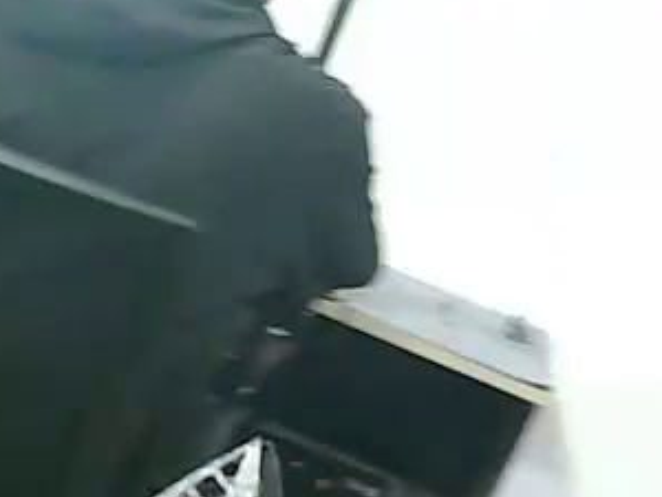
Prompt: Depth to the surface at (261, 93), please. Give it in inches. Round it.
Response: around 35 in

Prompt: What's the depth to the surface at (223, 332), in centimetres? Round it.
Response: around 92 cm

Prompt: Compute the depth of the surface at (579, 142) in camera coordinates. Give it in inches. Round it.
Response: around 70 in

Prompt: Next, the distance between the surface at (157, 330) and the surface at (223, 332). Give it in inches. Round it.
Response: around 4 in

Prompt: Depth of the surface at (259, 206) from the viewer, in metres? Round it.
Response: around 0.90 m

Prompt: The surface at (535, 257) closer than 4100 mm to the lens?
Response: yes

